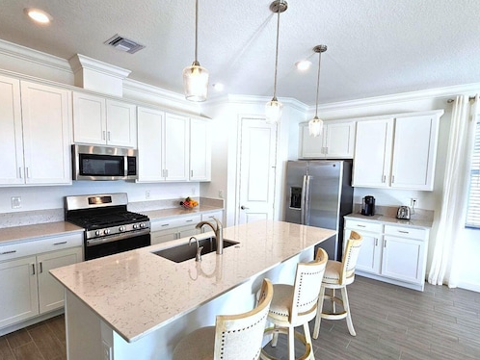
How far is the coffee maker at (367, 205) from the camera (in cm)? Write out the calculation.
Edges: (368, 195), (367, 216)
Physical size ~ 33.5 cm
Size in the image = sqrt((368 - 367)**2 + (216 - 195)**2) = 21 px
Focal length ~ 260 px
Distance = focal length * physical size / size in the image = 260 * 33.5 / 21 = 414.8 cm
